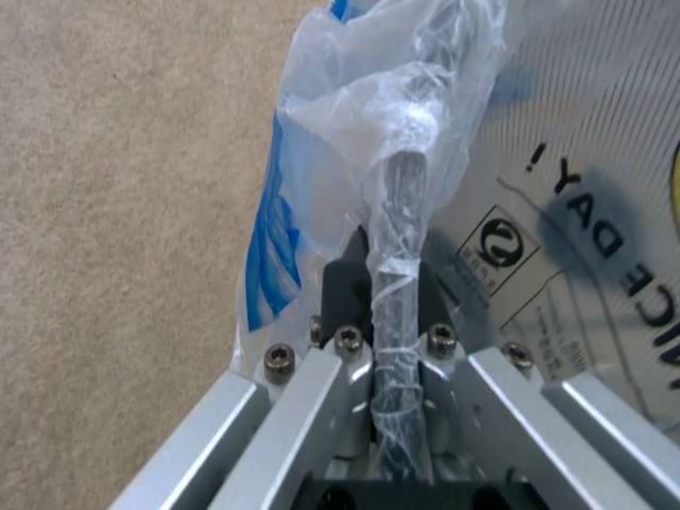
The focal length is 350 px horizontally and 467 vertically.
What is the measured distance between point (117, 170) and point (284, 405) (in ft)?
1.24

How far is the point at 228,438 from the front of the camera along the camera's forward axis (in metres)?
0.07

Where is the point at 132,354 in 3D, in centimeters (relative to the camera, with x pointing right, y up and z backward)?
(-19.9, -6.9, -32.7)

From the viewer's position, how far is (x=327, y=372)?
0.282ft

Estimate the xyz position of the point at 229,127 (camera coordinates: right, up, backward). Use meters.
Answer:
(-0.125, 0.110, -0.387)

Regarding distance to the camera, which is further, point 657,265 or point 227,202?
point 227,202

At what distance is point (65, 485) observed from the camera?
0.30 metres

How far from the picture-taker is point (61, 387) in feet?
1.03

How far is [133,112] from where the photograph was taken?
14.99 inches

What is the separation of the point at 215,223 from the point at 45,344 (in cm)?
17.6

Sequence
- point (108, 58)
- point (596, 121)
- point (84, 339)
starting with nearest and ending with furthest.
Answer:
1. point (596, 121)
2. point (84, 339)
3. point (108, 58)

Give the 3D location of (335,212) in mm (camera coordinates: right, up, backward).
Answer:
(-2, 15, -149)

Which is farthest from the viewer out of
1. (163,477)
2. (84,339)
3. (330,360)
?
(84,339)

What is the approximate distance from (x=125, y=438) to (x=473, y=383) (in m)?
0.34

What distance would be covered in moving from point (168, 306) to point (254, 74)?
21.6cm

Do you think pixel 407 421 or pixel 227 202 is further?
pixel 227 202

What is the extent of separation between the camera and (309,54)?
0.14m

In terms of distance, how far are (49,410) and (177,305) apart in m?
0.13

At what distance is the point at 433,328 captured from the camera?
104mm

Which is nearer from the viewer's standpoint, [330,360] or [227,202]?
[330,360]

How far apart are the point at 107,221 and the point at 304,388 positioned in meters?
0.36

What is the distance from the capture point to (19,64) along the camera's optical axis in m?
0.38

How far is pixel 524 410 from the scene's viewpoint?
7.4 cm
